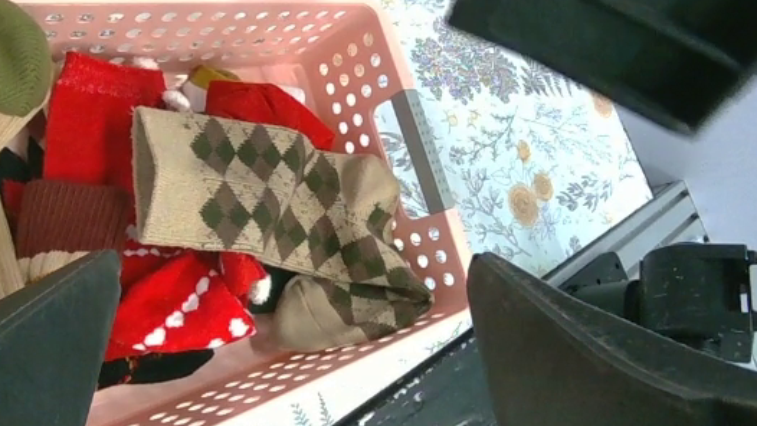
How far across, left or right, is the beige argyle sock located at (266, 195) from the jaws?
About 17 mm to the left.
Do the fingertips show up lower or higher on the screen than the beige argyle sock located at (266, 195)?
In the shot, the fingertips appear lower than the beige argyle sock located at (266, 195).
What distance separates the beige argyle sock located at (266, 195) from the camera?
That's 312 mm.
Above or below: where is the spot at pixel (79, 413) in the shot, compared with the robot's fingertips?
In the shot, the spot at pixel (79, 413) is below the robot's fingertips.
